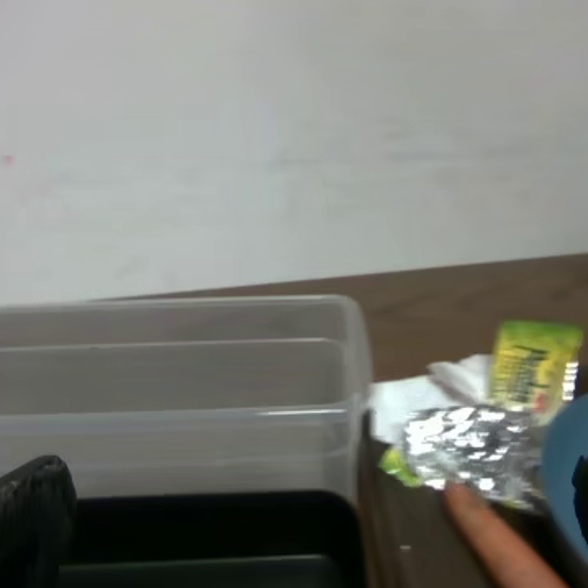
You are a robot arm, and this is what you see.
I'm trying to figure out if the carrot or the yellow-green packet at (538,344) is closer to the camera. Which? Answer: The carrot is closer.
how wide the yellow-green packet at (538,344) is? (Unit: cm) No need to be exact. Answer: Looks like 5cm.
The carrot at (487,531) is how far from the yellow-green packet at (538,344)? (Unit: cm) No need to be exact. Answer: approx 13cm
